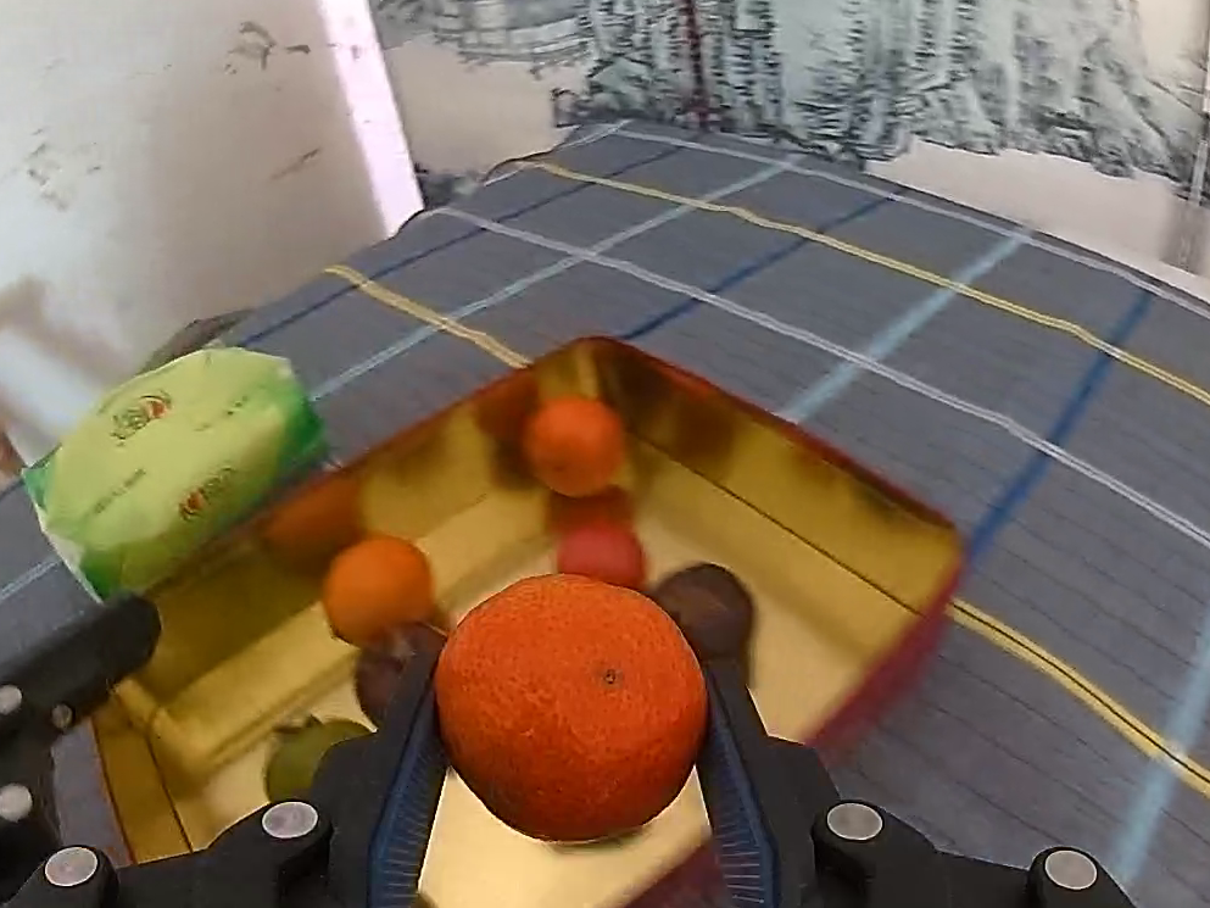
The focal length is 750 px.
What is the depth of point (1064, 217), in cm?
53.0
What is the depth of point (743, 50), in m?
0.63
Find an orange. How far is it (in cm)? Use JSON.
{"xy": [567, 686], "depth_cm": 9.8}
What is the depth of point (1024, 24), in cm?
45.0
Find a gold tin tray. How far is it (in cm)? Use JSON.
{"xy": [845, 566], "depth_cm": 25.2}
